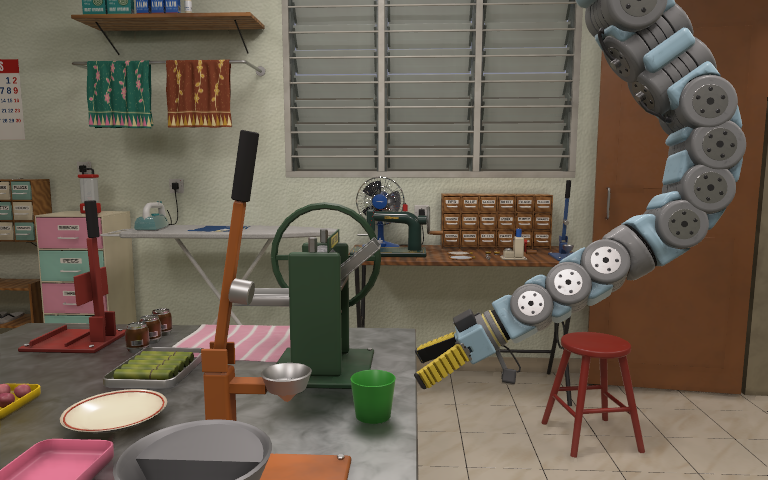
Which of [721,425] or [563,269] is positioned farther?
[721,425]

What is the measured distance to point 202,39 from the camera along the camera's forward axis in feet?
10.405

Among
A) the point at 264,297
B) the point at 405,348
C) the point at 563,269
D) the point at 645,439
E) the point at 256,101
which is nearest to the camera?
the point at 563,269

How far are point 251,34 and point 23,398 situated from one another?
2574mm

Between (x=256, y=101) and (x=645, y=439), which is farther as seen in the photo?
(x=256, y=101)

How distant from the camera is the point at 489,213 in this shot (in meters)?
3.210

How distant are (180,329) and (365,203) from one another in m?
1.644

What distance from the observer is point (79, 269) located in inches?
120.75

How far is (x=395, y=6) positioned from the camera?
3148 millimetres

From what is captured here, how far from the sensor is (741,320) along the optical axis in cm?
292.3

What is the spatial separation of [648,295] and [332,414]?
2.495 m

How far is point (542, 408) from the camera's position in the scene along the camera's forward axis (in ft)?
9.286

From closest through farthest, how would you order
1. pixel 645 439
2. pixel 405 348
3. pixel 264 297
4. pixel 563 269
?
pixel 563 269
pixel 264 297
pixel 405 348
pixel 645 439

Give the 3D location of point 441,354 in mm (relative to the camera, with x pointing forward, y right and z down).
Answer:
(1007, 104, 206)

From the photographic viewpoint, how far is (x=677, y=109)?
887mm

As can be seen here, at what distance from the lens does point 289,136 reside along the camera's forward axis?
10.539 feet

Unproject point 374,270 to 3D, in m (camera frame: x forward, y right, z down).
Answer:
(1.274, -0.022, 0.070)

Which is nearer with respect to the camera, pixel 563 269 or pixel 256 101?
pixel 563 269

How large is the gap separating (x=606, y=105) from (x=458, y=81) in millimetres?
795

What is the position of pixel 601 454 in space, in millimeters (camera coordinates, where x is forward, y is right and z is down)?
(2381, 927, 914)

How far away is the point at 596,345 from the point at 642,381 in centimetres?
86.5

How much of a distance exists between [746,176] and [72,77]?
371.5cm

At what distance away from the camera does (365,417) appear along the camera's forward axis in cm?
96.6
